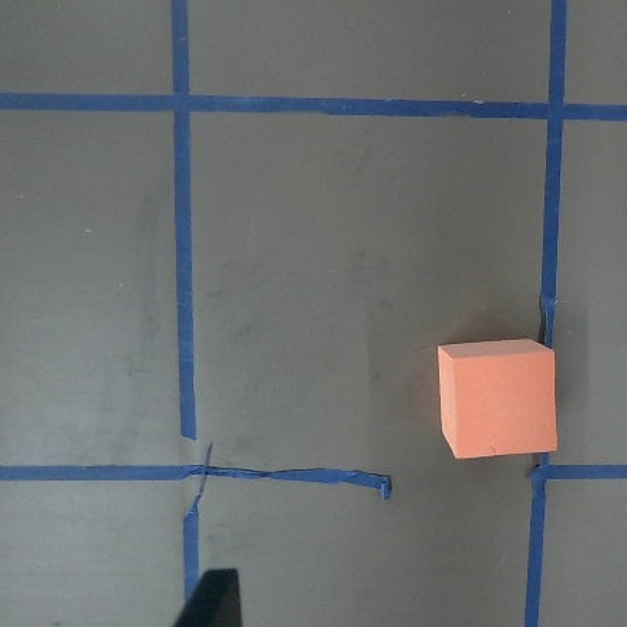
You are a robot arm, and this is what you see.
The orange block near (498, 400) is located 0.23 m from the end effector's fingertips.
